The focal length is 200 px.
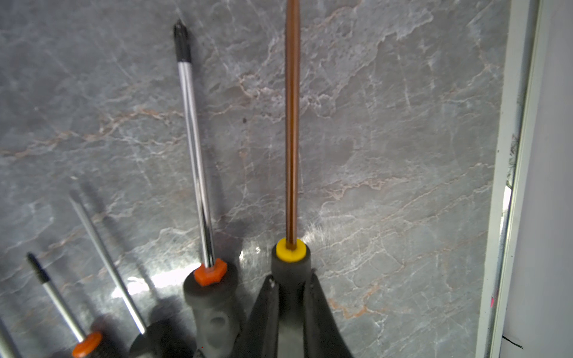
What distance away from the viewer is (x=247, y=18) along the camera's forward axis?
8.5cm

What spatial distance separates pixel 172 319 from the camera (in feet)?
0.38

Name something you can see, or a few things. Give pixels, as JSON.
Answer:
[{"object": "screwdriver", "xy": [292, 124]}]

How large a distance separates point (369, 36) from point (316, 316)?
11.0cm

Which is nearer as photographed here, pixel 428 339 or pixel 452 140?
pixel 452 140

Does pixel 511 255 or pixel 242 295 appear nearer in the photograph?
pixel 242 295

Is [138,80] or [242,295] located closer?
[138,80]

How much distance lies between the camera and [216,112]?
0.09 metres

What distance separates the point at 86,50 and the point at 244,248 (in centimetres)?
10.5

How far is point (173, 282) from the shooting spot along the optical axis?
0.11 metres

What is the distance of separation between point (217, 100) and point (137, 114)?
0.113 feet

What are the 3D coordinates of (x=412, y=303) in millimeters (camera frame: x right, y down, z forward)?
(89, 85, 142)

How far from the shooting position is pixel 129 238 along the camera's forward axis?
9.9 centimetres

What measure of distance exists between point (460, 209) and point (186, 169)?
164 millimetres

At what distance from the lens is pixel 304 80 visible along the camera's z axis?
0.309 ft

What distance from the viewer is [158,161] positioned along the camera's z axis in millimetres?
93

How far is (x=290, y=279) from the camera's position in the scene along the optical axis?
79 millimetres

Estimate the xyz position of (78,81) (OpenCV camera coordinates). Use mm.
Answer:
(-84, -35, 81)
